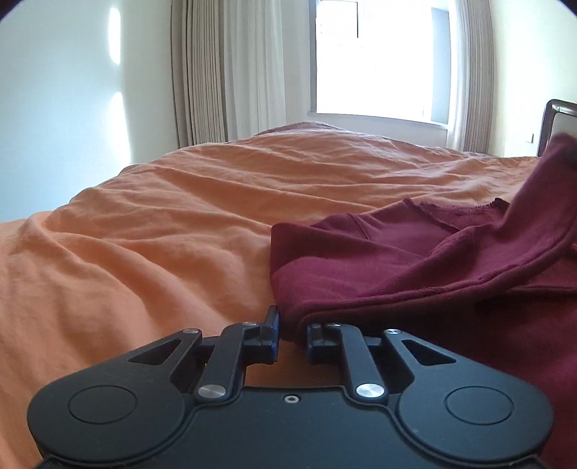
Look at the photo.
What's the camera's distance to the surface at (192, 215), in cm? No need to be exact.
30cm
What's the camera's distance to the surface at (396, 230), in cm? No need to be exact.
29cm
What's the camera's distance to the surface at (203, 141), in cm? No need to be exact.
252cm
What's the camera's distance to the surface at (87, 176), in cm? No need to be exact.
134cm
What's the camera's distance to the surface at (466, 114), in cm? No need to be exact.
205cm
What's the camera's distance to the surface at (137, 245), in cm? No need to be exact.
24cm
